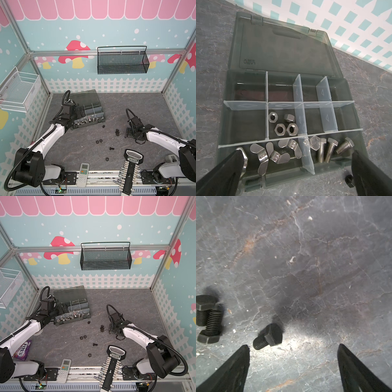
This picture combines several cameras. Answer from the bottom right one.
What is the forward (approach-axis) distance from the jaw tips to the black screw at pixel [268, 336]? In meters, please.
0.021 m.
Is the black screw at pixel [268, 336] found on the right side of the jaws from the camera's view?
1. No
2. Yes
1.
